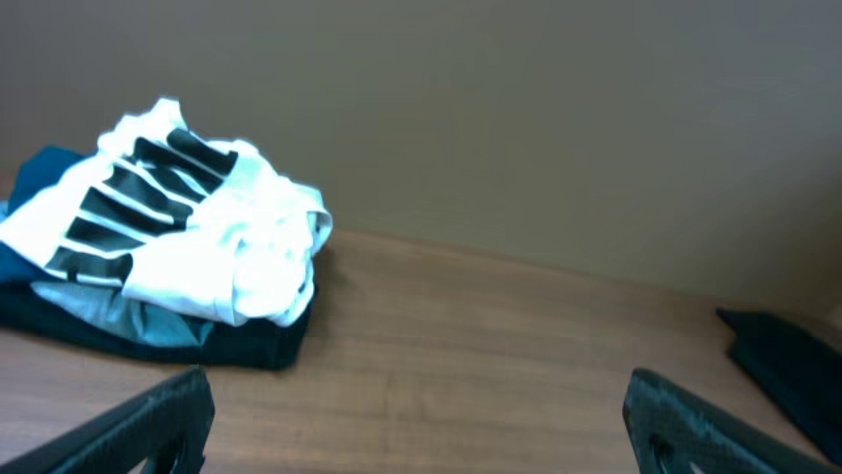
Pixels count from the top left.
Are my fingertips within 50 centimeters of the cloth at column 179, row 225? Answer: yes
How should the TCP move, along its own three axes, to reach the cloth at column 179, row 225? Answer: left 21.0 centimeters; down 8.0 centimeters; forward 26.4 centimeters
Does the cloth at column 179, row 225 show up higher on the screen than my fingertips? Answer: yes
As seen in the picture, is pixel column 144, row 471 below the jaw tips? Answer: yes
